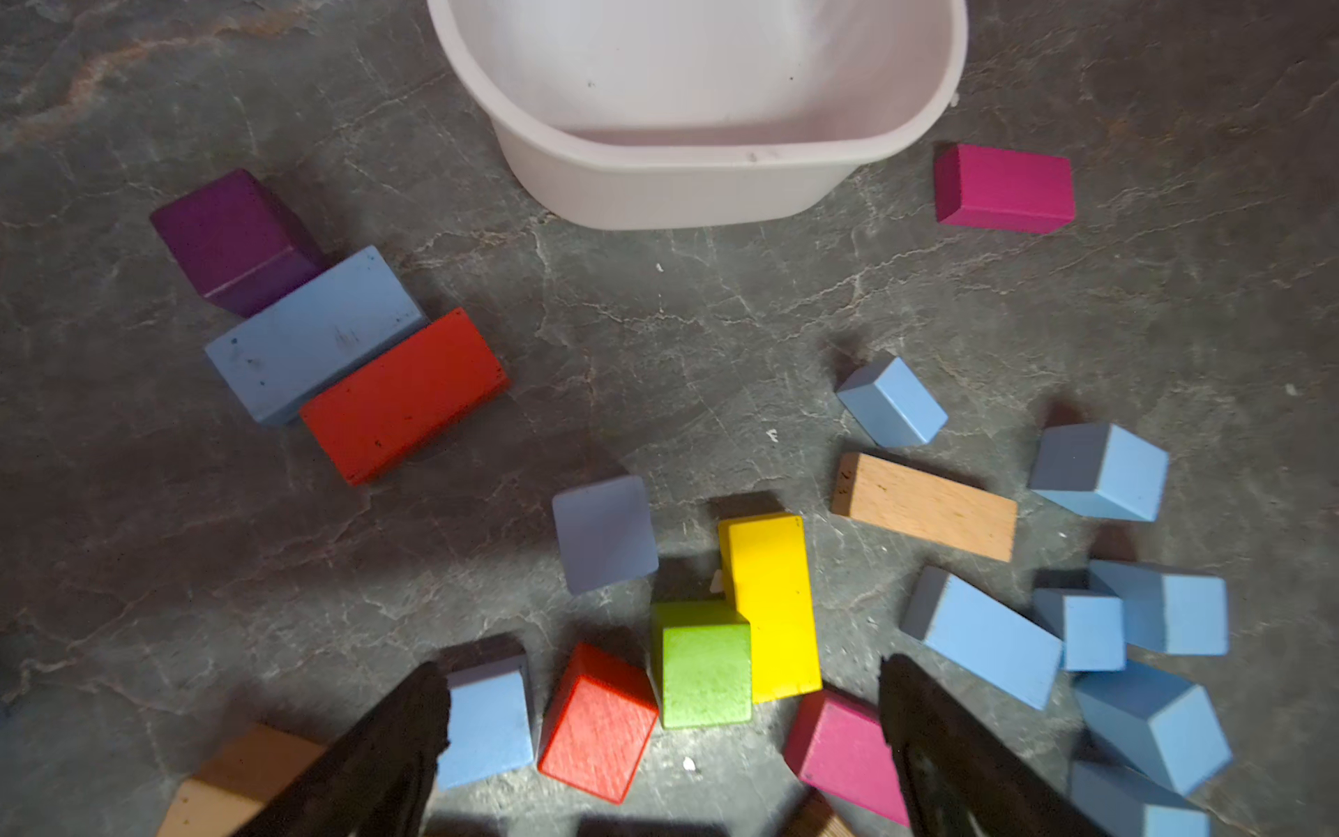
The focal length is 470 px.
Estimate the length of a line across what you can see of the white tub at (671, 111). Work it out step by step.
Actual span ~ 13.4 cm
Edge pixels: (489, 114), (940, 114)
Span in pixels = 940 - 489 = 451 px
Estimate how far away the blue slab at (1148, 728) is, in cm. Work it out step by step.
Actual span ~ 4.0 cm
Edge pixels: (1127, 763), (1180, 678)
Span in pixels = sqrt((1180 - 1127)**2 + (763 - 678)**2) = 100 px
Depth = focal length * actual span / span in pixels = 470 * 4.0 / 100 = 18.8 cm
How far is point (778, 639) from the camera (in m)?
0.17
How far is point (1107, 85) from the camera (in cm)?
24.7
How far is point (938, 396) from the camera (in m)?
0.21
